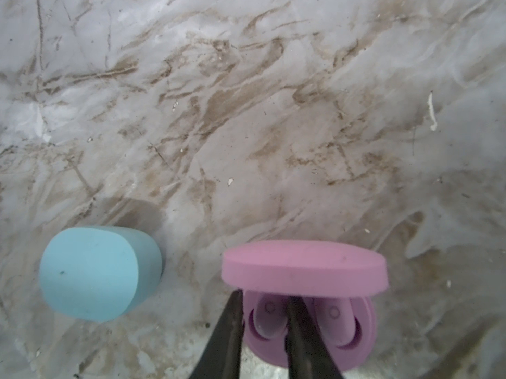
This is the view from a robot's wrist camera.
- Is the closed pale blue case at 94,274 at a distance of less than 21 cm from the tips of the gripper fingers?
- Yes
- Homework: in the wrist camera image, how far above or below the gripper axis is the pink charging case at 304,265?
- Up by 3 cm
